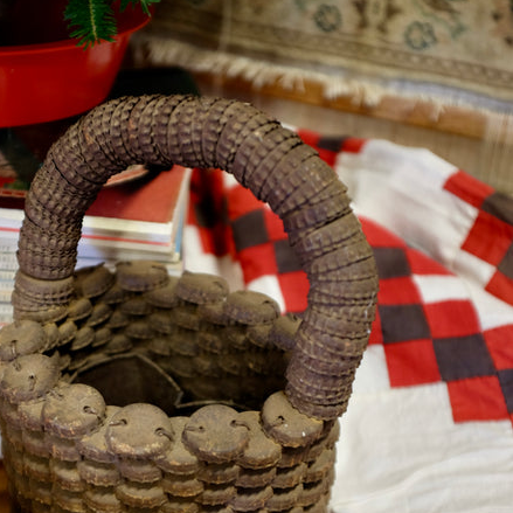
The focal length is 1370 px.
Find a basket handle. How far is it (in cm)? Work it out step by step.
Location: (256, 172)
Edge pixels: (60, 140), (375, 298)
Span in pixels = sqrt((375 - 60)^2 + (298 - 140)^2) = 352 px
Real span ≈ 16.7 cm
Depth = focal length * real span / span in pixels = 1370 * 16.7 / 352 = 65.0 cm
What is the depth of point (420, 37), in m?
0.872
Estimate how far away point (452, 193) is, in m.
0.891
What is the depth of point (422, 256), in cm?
91.7
